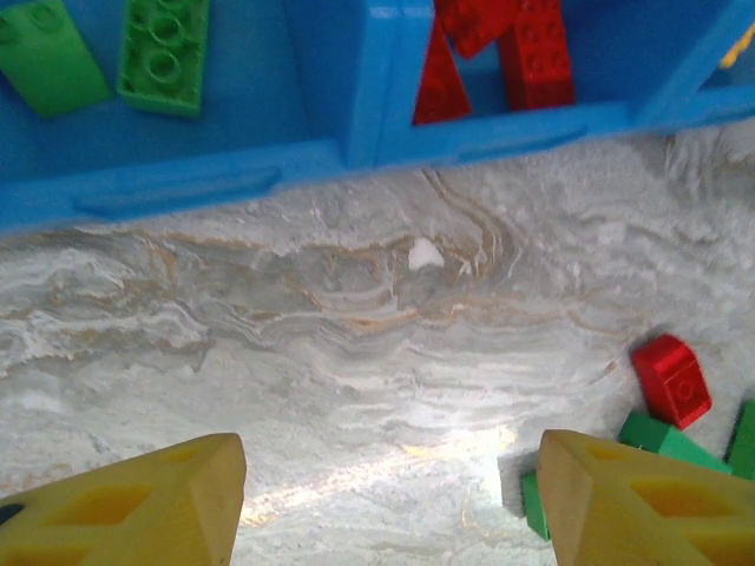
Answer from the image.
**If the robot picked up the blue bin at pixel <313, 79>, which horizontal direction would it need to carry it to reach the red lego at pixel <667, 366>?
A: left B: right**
B: right

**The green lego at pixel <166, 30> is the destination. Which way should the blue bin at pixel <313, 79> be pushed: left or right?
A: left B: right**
A: left

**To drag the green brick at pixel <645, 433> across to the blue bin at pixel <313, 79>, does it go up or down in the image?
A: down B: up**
B: up

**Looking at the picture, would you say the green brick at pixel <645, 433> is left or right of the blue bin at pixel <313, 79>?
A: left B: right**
B: right

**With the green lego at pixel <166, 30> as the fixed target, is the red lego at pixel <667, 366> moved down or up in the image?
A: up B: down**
A: up

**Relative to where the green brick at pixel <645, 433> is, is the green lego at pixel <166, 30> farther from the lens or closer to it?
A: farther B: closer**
B: closer

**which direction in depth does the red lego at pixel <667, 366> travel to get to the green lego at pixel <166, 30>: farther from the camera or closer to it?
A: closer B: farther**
A: closer

